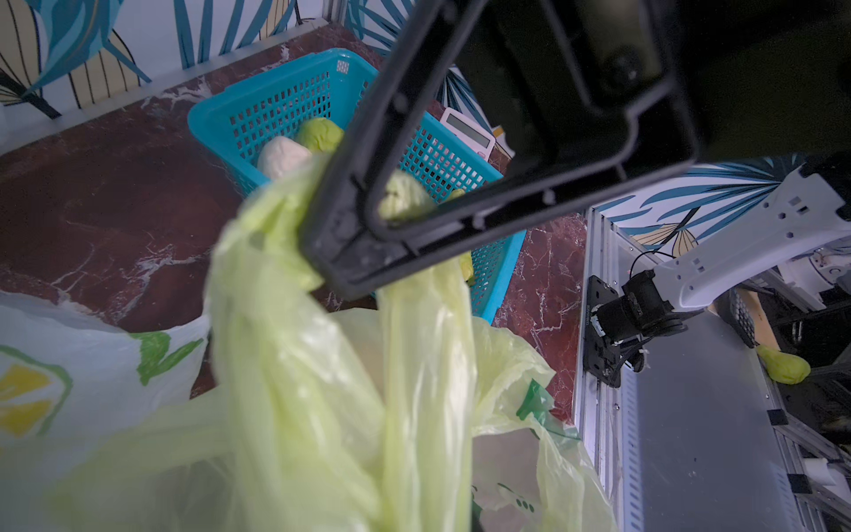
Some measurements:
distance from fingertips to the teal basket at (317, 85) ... 44.2 centimeters
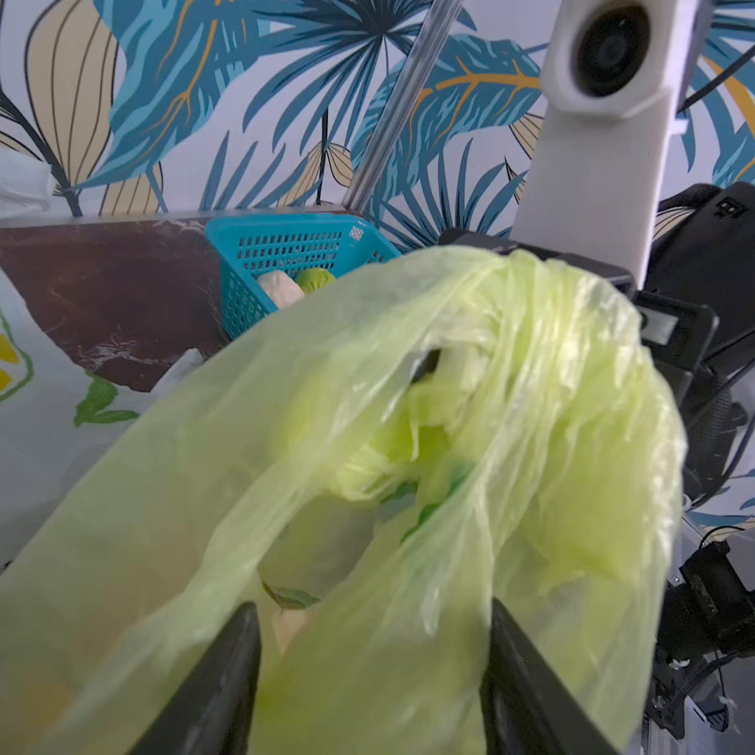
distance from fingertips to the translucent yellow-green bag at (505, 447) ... 4.7 centimeters
